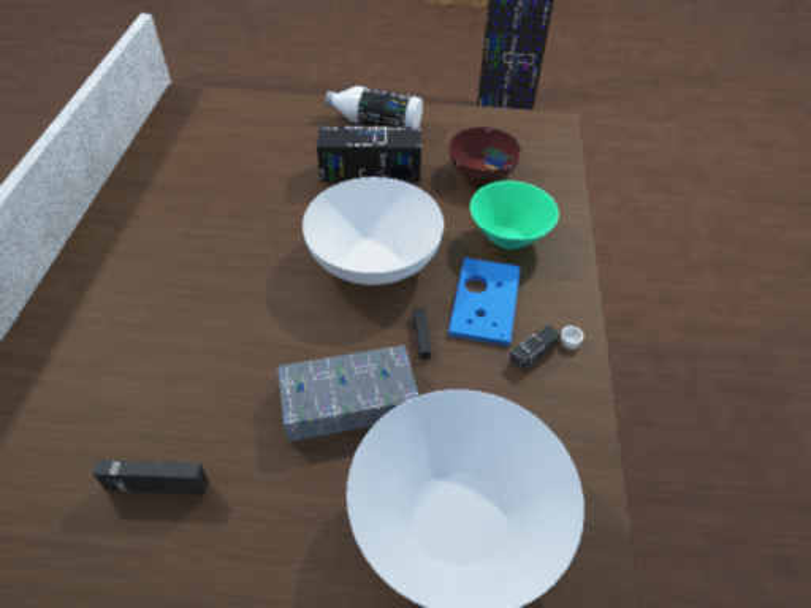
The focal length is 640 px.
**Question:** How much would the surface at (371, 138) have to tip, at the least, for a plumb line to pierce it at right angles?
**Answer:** About 1°

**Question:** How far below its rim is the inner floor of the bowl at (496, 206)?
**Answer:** About 6 cm

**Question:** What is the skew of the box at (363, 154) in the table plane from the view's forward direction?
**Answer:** About 89°

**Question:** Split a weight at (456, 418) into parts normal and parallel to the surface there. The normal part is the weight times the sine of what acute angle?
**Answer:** About 44°

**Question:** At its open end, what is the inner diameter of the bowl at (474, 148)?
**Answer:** About 13 cm

